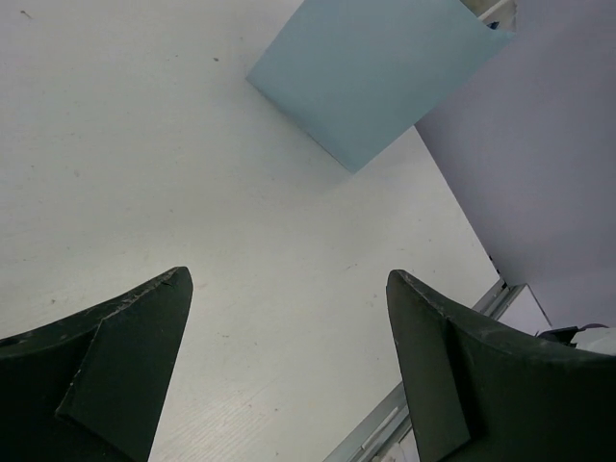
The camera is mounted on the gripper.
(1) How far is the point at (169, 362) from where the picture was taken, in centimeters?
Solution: 12.8
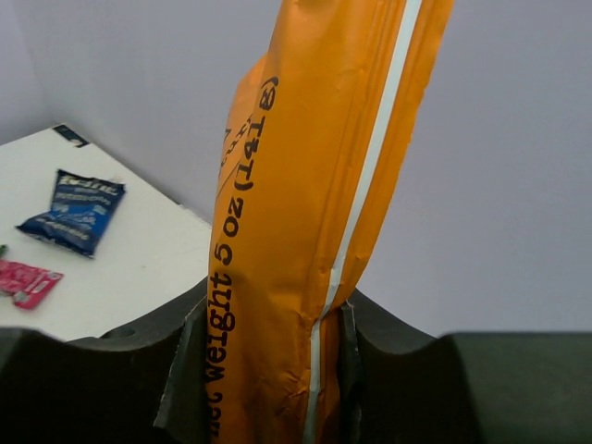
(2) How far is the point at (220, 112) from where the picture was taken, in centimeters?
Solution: 63.6
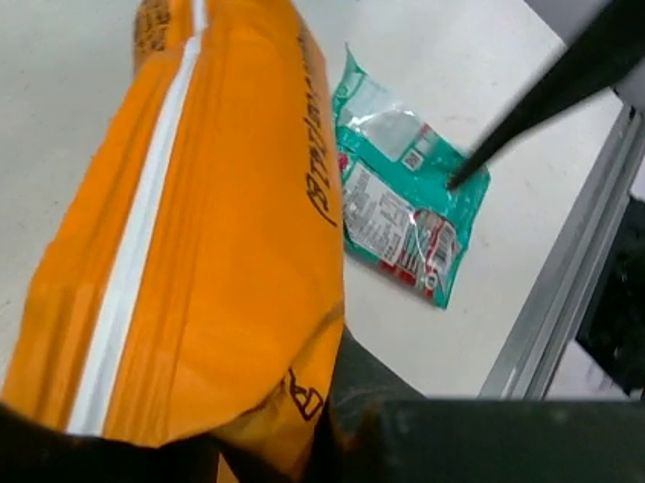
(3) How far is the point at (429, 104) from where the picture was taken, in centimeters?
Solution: 52.9
